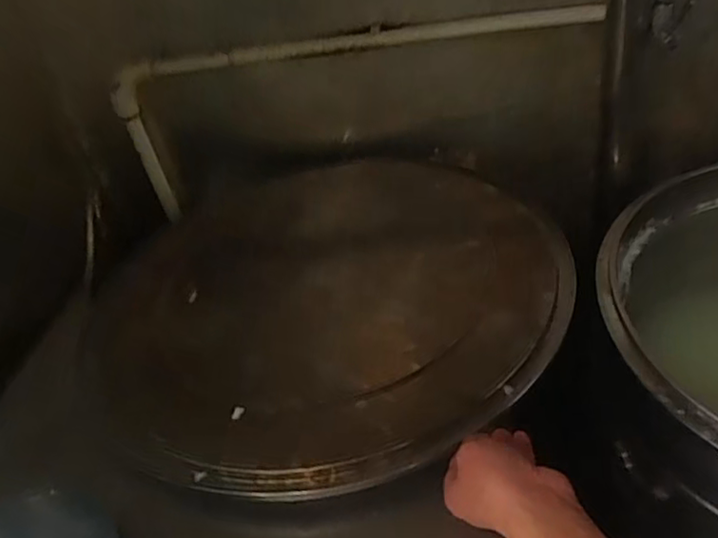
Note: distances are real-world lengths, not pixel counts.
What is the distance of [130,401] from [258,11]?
629 mm

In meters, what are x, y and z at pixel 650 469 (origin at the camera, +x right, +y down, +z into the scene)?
(0.315, 0.218, 0.650)

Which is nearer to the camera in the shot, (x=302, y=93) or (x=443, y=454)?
(x=443, y=454)

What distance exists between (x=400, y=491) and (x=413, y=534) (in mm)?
35

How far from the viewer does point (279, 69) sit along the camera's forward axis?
85.7 cm

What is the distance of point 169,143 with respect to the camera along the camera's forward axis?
2.959 ft

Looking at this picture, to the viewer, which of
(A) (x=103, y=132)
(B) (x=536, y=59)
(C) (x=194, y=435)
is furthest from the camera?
(A) (x=103, y=132)

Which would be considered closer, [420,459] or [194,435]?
[420,459]

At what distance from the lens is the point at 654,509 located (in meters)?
0.621

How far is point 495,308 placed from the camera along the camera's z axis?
2.005 ft

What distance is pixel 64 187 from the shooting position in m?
0.931

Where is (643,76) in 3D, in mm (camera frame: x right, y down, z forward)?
(381, -259, 796)

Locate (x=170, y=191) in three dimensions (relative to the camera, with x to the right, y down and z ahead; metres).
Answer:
(-0.266, -0.113, 0.957)

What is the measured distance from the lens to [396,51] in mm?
829

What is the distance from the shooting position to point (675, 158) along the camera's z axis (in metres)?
0.934

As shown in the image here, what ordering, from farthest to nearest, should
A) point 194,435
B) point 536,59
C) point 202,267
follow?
1. point 536,59
2. point 202,267
3. point 194,435

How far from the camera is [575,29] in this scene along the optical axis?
80.6 centimetres

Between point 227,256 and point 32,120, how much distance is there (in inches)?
14.59

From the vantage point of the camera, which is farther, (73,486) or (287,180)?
(287,180)

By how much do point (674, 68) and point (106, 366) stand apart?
786 millimetres

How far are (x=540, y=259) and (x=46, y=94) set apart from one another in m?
0.704

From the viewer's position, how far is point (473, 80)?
91.7cm

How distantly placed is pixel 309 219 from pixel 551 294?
1.293 feet
